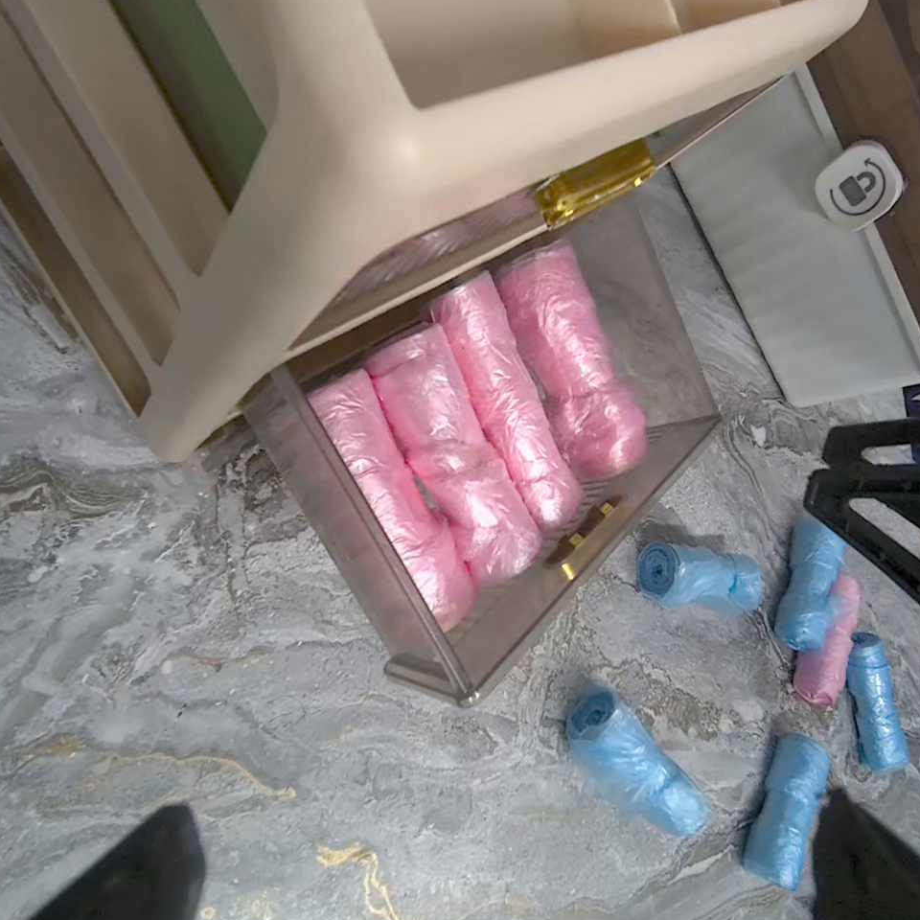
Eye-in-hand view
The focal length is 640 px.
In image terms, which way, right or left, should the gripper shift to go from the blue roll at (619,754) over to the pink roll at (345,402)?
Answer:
Left
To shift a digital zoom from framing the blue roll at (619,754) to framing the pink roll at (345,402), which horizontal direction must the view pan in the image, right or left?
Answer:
Left
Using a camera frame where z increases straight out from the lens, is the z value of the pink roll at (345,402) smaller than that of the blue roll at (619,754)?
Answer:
Yes
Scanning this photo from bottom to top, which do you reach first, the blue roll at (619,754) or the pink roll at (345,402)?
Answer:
The blue roll
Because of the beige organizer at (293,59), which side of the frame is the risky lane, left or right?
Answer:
Left
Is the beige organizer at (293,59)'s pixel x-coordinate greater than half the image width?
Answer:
No
